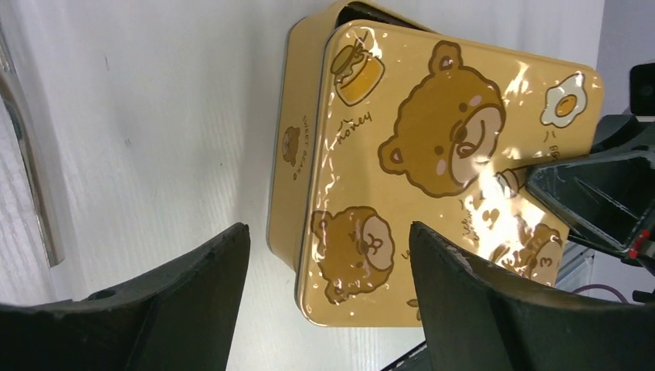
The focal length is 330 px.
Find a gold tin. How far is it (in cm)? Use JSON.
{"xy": [424, 112], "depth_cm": 18.9}
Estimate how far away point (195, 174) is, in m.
0.214
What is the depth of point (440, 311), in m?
0.104
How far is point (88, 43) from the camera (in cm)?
17.2
